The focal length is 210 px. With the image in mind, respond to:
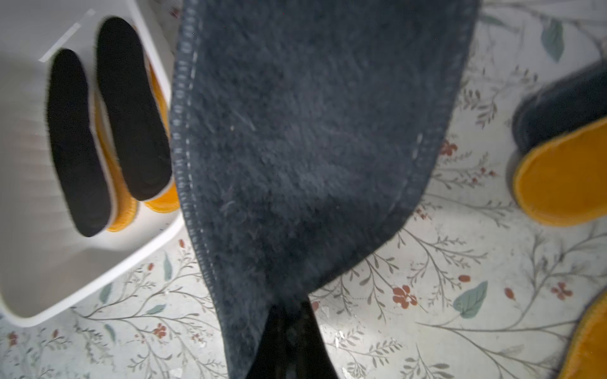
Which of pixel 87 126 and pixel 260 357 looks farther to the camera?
pixel 87 126

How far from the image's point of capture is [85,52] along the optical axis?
0.29m

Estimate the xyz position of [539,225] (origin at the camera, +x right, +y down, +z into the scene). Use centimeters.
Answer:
(19.4, 2.9, 16.8)

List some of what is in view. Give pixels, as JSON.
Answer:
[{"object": "fuzzy grey-blue insole", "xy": [312, 130]}]

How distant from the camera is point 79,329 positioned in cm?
26.5

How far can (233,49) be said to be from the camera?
0.07m

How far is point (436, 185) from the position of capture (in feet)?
0.61

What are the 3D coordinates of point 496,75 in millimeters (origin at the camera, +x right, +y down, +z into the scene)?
(175, -89, 183)

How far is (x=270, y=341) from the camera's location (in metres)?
0.07

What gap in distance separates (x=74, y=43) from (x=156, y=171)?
9.62 inches

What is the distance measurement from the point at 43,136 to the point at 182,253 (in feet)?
0.84

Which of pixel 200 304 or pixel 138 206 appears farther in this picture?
pixel 138 206

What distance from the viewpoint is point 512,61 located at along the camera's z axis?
181mm

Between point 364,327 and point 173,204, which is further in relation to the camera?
point 173,204

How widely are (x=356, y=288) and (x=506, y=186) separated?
14.8 cm

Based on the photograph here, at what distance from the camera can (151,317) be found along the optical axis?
0.796 ft

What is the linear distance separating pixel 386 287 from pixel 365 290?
1.8cm

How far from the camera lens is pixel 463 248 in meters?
0.18
